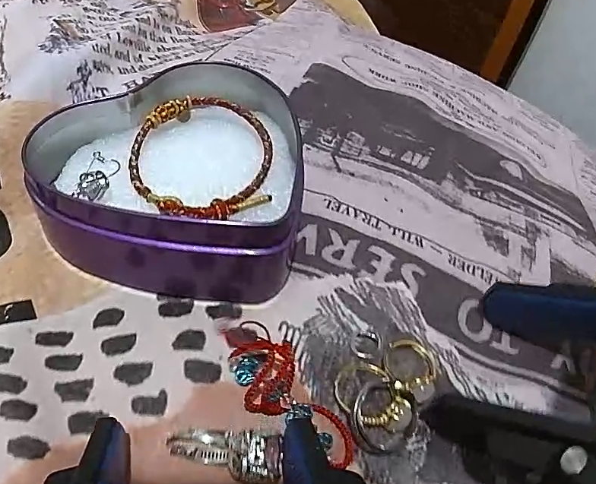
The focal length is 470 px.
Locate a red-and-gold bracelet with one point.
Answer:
(202, 160)

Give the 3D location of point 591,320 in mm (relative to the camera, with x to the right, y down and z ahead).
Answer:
(96, 20, 128)

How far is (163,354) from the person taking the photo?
0.133 meters

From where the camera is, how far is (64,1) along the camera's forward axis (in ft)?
0.859

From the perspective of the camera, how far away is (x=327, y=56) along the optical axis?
0.266m

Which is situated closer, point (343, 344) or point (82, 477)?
point (82, 477)

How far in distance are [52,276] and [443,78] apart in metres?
0.259

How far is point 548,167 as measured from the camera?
0.813 feet

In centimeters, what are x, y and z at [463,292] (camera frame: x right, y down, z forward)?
(6.2, 1.7, 16.5)

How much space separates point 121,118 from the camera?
172 millimetres

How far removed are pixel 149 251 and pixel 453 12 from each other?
2.011 metres

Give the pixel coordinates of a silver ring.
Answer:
(244,450)

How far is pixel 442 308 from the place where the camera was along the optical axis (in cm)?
15.9

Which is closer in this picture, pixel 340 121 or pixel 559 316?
pixel 559 316

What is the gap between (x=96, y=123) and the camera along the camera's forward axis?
16.7 cm

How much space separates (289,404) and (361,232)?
74 mm

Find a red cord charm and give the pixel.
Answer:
(271, 377)

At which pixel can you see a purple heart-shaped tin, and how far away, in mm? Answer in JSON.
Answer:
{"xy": [175, 263], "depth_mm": 137}

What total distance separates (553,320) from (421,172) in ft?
0.304

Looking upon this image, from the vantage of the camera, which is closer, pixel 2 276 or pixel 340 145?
pixel 2 276

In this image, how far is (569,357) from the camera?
150 millimetres
